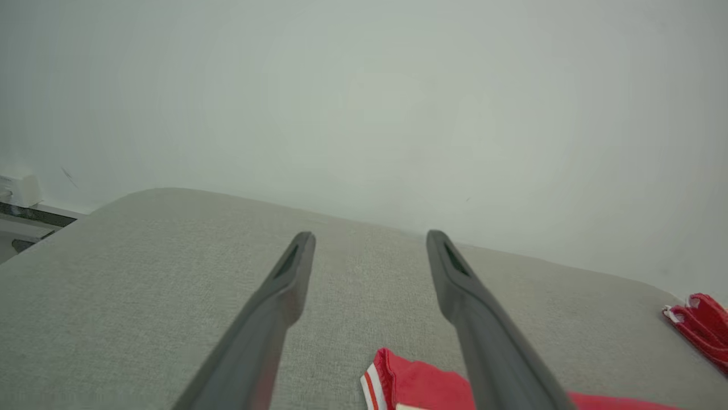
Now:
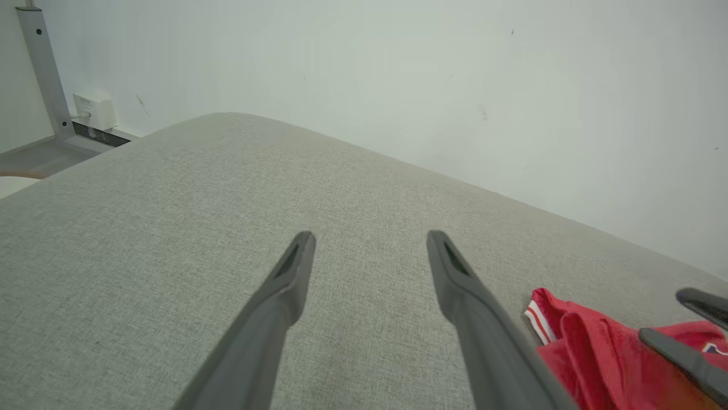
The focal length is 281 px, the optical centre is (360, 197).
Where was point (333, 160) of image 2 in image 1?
[258, 236]
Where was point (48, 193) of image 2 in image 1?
out of view
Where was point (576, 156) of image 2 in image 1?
[508, 186]
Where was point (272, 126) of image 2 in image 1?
[196, 202]
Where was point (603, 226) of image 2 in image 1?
[545, 247]
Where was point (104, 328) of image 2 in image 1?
out of view
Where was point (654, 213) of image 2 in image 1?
[588, 228]
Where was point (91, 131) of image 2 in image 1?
[14, 208]
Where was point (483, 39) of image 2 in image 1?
[405, 91]
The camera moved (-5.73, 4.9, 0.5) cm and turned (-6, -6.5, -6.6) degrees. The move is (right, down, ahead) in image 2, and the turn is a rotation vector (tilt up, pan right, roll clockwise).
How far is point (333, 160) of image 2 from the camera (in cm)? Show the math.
Match in image 1: (258, 236)
Lens distortion: small
Corrected for the turn = (258, 236) rotated by (6, 6.5, 6.6) degrees = (291, 196)
Disparity in x = 291 − 333 = -42 px
Pixels from centre = 291 − 360 = -69 px
Depth = (focal length × move right − pixels from centre × move ahead) / disparity = (281 × (-5.73) − (-69) × 0.5) / (-42) = (-1610.13 − (-34.5)) / (-42) = -1575.63 / (-42) = 37.5 cm
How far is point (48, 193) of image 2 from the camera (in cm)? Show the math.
Match in image 1: out of view, so can't triangulate
Depth by eye ≈ 21.9 cm
